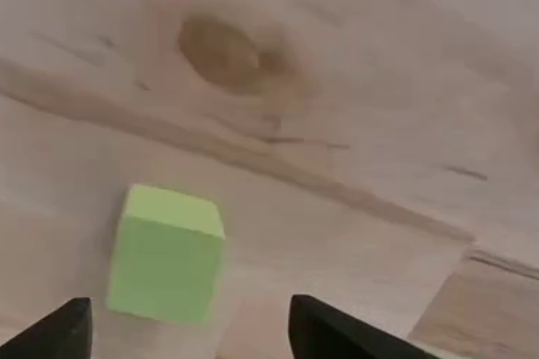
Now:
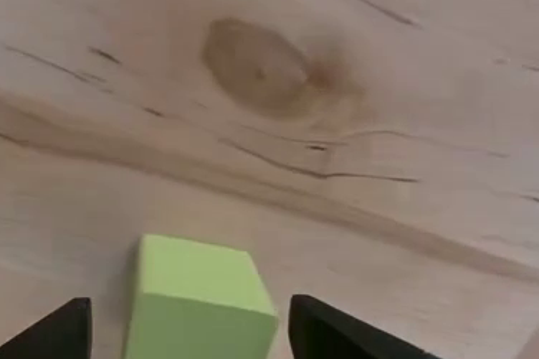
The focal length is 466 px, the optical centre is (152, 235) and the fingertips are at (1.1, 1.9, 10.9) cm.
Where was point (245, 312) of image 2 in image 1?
[204, 235]
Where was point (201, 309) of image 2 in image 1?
[169, 231]
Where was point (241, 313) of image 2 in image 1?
[201, 236]
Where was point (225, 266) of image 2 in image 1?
[193, 208]
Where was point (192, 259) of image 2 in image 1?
[167, 201]
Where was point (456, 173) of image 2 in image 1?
[380, 142]
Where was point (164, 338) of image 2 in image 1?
[140, 253]
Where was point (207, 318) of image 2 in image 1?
[173, 238]
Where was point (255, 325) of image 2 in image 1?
[211, 246]
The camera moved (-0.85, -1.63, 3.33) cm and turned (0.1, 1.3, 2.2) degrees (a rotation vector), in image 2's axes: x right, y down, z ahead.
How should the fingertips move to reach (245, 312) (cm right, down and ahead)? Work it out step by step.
In image 1: (204, 235)
Lens distortion: small
Without the rotation = (204, 235) rotated by (-0.1, -1.3, -2.2) degrees = (193, 234)
Disparity in y = 234 - 312 = -78 px
Pixels from centre = 234 - 235 = -1 px
Depth = (focal length · move down - pixels from centre · move ahead) / disparity = (466 · (-1.63) - (-1) · 3.33) / (-78) = (-759.58 - (-3.33)) / (-78) = -756.25 / (-78) = 9.7 cm
Right of the camera = (x - centre x) · depth / focal length = (245 - 152) · 9.7 / 466 = 1.9 cm
Down from the camera = (y - centre y) · depth / focal length = (312 - 235) · 9.7 / 466 = 1.6 cm
From the fingertips = (right, down, depth) - fingertips = (1.9, 1.6, 9.7) - (1.1, 1.9, 10.9) = (0.8, -0.3, -1.2) cm
Between the fingers? yes
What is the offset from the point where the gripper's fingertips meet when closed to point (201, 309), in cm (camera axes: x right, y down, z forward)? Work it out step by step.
In image 1: (169, 231)
Lens distortion: small
Without the rotation = (169, 231) rotated by (-0.1, -1.3, -2.2) degrees = (158, 231)
Disparity in y = 231 - 309 = -78 px
Pixels from centre = 231 - 235 = -4 px
Depth = (focal length · move down - pixels from centre · move ahead) / disparity = (466 · (-1.63) - (-4) · 3.33) / (-78) = (-759.58 - (-13.32)) / (-78) = -746.26 / (-78) = 9.6 cm
Right of the camera = (x - centre x) · depth / focal length = (201 - 152) · 9.6 / 466 = 1.0 cm
Down from the camera = (y - centre y) · depth / focal length = (309 - 235) · 9.6 / 466 = 1.5 cm
From the fingertips = (right, down, depth) - fingertips = (1.0, 1.5, 9.6) - (1.1, 1.9, 10.9) = (-0.1, -0.4, -1.3) cm
Between the fingers? yes
